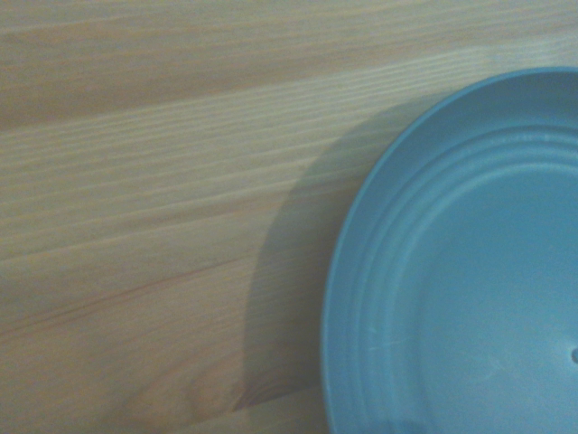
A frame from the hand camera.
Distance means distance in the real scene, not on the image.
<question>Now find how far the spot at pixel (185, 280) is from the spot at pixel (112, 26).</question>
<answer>3.8in.</answer>
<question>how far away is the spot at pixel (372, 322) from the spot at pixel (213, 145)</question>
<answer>3.3in.</answer>
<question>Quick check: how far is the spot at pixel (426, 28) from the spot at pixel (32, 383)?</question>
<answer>7.6in.</answer>
